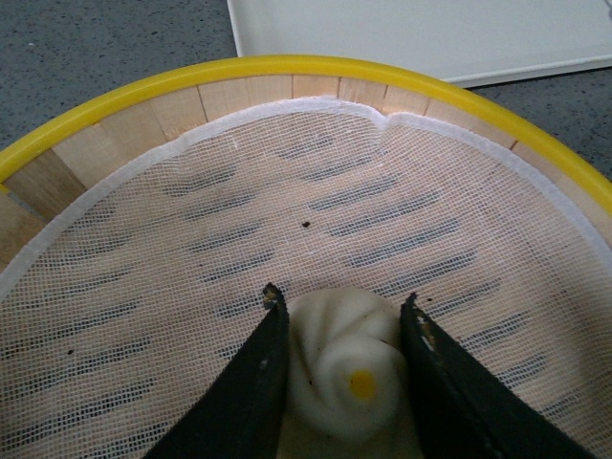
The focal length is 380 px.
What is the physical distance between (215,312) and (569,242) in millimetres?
121

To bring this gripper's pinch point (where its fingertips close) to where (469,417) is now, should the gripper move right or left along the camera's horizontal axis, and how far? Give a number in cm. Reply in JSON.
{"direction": "right", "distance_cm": 1.9}

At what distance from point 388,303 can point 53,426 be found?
0.101 m

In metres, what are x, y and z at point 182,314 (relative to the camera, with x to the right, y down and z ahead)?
(-0.041, 0.026, 0.126)

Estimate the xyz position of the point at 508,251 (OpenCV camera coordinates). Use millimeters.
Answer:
(74, 6, 138)

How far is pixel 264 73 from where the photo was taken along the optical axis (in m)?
0.135

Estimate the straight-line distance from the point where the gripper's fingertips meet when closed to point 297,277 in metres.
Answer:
0.034

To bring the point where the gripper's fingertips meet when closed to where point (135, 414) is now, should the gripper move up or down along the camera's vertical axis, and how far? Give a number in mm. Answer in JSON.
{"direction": "down", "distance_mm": 31}

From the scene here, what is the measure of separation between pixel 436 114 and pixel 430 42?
13.4cm

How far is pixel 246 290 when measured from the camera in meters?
0.131

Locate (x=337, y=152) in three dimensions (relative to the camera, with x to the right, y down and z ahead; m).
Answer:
(0.013, -0.034, 0.155)

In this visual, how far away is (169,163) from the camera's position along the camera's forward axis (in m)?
0.146

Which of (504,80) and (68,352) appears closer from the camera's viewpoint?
(68,352)

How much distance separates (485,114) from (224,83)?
91 mm

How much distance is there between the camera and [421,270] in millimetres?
136

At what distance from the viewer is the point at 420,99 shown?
13.6 cm

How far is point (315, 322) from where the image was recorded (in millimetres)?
89

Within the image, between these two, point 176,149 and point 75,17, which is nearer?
point 176,149

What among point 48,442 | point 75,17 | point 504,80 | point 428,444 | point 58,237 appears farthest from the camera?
point 75,17

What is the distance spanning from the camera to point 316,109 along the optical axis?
0.148 m

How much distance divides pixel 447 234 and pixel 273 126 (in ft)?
0.258

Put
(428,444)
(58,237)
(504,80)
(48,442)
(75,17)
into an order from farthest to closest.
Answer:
1. (75,17)
2. (504,80)
3. (58,237)
4. (48,442)
5. (428,444)

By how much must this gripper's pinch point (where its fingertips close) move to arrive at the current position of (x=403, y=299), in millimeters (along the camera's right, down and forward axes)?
(24, 1, 29)

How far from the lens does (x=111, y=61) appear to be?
22.5 cm

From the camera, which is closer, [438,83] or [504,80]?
[438,83]

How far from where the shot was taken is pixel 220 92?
0.137 meters
